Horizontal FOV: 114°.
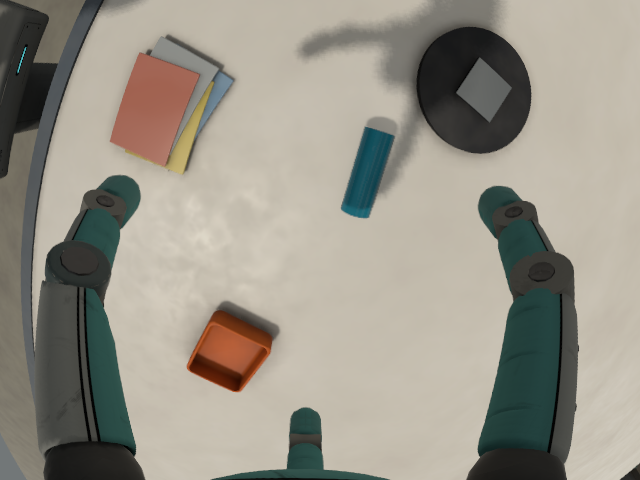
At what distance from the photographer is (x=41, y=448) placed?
0.038 m

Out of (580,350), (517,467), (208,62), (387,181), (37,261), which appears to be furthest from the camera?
(580,350)

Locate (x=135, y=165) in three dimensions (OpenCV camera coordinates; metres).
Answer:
(-0.241, -0.097, 0.366)

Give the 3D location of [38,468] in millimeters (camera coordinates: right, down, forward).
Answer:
(-5021, 4075, 3086)

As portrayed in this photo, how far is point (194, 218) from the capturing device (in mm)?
398

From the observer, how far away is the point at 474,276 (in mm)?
442

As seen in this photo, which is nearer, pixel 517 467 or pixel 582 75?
pixel 517 467

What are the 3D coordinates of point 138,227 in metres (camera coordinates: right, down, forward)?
(-0.253, -0.017, 0.401)

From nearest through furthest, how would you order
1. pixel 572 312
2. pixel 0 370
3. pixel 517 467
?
pixel 517 467 → pixel 572 312 → pixel 0 370

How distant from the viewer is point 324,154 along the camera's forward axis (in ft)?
1.212

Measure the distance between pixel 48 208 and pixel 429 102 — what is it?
22.45 inches

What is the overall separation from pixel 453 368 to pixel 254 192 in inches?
17.96

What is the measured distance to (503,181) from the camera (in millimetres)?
383

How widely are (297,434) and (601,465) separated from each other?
221.8cm

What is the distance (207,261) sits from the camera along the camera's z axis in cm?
42.3

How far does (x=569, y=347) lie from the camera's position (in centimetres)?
5.9

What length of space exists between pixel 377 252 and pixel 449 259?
10.7 cm

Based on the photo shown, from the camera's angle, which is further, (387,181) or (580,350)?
(580,350)

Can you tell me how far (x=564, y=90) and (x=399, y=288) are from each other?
38.2cm

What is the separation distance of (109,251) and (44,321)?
40 millimetres

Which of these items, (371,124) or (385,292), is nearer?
(371,124)

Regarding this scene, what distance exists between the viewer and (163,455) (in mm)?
659

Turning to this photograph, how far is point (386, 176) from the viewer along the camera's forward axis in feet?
1.250
